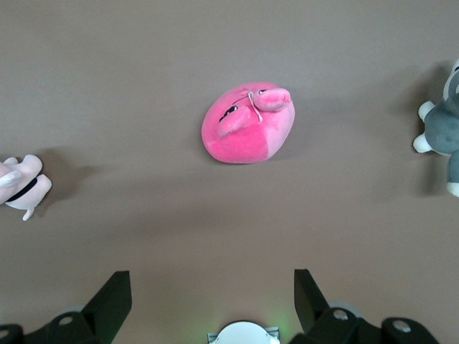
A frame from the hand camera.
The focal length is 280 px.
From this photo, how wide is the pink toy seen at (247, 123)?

17.1cm.

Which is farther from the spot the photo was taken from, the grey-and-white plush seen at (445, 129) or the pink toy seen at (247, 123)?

The grey-and-white plush.

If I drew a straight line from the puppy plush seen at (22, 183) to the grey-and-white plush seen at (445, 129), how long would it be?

85.7cm.

